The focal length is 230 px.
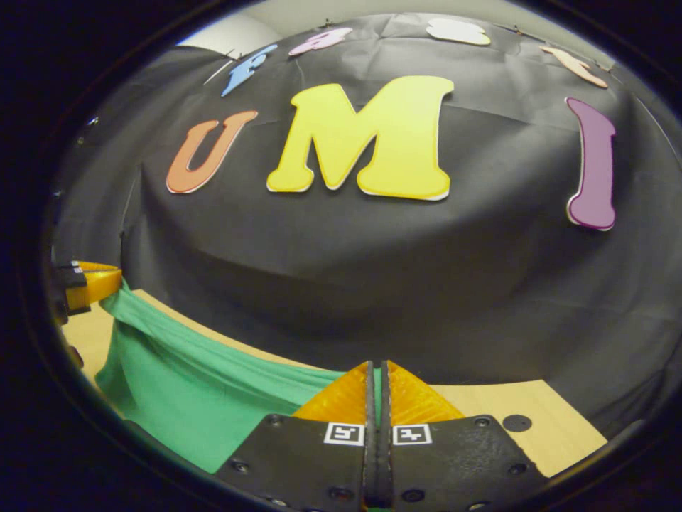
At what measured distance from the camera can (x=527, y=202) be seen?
0.248 m

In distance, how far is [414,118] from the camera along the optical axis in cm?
31.2

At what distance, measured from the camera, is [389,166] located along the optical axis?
329 mm

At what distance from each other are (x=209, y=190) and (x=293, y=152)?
0.790 feet

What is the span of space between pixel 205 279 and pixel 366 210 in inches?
16.04

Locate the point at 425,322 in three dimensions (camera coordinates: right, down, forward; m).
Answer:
(0.134, 0.122, 0.333)

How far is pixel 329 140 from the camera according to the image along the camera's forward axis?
0.370 metres

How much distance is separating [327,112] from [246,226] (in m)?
0.304

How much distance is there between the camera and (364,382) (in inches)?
3.88

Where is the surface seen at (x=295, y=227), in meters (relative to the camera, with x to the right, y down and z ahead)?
(-0.080, -0.055, 0.388)

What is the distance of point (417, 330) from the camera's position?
339 millimetres

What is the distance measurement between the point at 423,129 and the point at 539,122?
0.232 m

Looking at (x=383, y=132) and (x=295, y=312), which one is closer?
(x=383, y=132)

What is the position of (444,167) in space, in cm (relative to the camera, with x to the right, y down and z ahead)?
(15.1, -15.6, 29.7)

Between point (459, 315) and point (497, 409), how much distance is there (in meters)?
0.211

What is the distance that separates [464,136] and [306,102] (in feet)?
1.163

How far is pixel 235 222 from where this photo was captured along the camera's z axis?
433mm

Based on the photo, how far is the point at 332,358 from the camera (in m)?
0.395

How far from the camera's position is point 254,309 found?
16.98 inches

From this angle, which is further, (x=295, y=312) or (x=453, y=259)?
(x=295, y=312)

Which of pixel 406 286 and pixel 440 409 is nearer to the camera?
pixel 440 409
